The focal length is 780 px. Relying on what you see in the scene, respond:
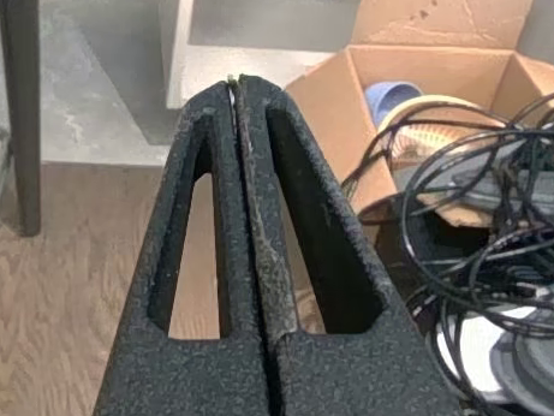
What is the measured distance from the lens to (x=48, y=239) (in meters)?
1.045

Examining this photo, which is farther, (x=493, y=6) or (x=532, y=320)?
(x=493, y=6)

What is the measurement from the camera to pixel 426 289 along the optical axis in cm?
74.4

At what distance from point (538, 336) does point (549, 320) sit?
0.021 metres

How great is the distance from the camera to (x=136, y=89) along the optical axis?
133.1cm

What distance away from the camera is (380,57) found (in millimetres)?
1131

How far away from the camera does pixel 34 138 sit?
92.4 cm

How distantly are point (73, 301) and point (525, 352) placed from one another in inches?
22.14

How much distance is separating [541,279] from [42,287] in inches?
23.44

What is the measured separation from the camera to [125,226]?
1091 mm

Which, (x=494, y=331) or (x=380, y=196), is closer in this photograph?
(x=494, y=331)

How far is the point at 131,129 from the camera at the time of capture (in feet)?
4.105

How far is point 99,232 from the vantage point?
3.510 feet

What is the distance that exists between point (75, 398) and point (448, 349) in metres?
0.435

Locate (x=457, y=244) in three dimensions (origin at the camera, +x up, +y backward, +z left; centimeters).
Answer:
(-3.4, -80.0, -17.5)

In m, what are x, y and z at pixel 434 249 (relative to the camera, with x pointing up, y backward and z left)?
(-0.038, -0.782, -0.149)

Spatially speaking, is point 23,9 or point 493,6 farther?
point 493,6

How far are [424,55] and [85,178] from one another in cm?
53.3

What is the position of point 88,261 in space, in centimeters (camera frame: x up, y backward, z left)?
(-7.1, -103.1, 25.7)

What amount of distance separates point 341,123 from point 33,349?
0.480 m

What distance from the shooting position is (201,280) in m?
1.033
